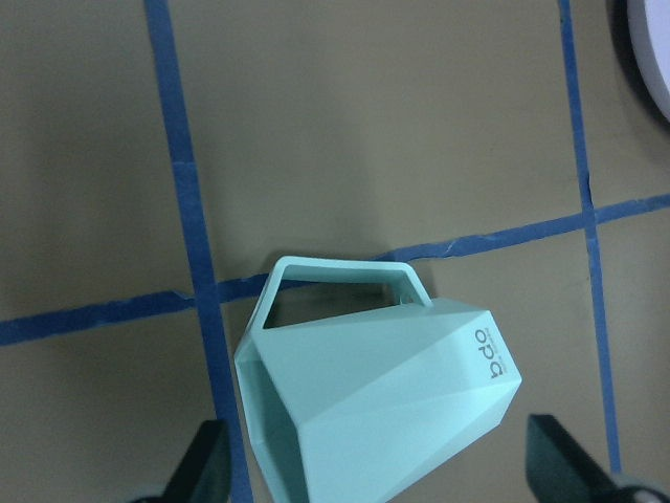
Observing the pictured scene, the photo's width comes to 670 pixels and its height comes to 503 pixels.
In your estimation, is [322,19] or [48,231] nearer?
[48,231]

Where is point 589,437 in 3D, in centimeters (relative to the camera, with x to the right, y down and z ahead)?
(16.3, 12.1, 31.4)

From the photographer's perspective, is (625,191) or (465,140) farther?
(625,191)

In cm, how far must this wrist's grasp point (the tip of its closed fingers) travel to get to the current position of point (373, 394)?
1.4

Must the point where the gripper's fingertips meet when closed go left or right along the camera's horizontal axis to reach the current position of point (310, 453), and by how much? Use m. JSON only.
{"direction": "left", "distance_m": 0.021}

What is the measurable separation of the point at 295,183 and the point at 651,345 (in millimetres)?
276

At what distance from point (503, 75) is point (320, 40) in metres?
0.112

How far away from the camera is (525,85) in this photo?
0.284 meters

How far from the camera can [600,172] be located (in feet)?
1.017

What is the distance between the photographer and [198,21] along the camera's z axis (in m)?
0.213

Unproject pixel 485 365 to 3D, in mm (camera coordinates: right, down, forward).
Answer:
(60, 47, 201)

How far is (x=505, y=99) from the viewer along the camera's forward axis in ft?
0.916

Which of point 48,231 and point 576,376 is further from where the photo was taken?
point 576,376

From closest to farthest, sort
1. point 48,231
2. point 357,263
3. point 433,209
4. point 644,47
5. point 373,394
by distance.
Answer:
1. point 373,394
2. point 48,231
3. point 357,263
4. point 433,209
5. point 644,47

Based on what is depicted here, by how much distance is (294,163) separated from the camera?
9.11 inches

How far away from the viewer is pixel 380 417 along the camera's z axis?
6.71 inches

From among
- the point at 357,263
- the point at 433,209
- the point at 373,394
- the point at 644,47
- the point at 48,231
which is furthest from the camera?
the point at 644,47

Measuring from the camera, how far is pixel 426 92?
25.9cm

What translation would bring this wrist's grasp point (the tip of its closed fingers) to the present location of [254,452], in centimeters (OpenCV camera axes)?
(-5.0, 3.1, 5.5)

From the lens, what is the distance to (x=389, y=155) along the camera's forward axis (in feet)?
0.824

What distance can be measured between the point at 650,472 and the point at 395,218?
0.270m

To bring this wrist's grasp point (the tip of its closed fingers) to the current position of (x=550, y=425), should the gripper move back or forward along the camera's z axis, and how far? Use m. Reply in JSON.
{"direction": "back", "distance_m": 0.026}

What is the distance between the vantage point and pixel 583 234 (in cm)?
30.6

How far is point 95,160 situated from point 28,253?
45 millimetres

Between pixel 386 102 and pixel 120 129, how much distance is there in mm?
128

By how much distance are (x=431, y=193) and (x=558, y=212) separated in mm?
92

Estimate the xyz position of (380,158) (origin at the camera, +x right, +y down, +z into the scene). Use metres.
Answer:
(0.021, -0.047, 0.249)
